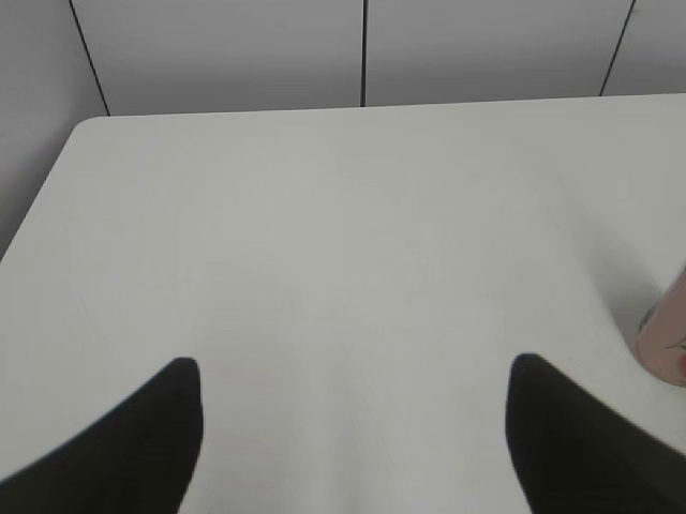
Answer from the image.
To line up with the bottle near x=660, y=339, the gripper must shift right.
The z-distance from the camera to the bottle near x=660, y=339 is 361 mm.
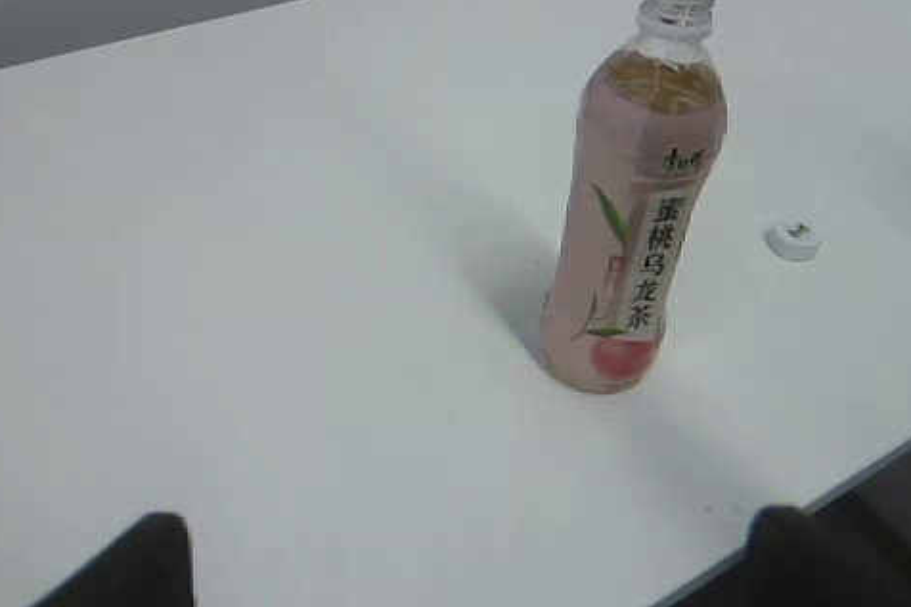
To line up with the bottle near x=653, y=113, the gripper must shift right.
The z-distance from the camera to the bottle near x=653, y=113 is 325 mm.
